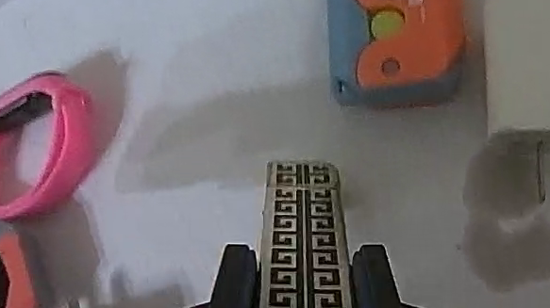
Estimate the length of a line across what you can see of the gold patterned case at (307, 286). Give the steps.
Real span ≈ 1.7 cm
Opposite edges: (260, 286), (351, 286)
Apparent span = 351 - 260 = 91 px
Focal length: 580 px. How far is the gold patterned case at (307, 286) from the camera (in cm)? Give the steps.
Depth = focal length · real span / apparent span = 580 · 1.7 / 91 = 10.8 cm
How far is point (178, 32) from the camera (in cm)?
21.6
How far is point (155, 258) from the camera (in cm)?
18.8
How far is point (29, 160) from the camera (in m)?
0.218
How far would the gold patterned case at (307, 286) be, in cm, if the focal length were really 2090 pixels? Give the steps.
Depth = focal length · real span / apparent span = 2090 · 1.7 / 91 = 39.0 cm
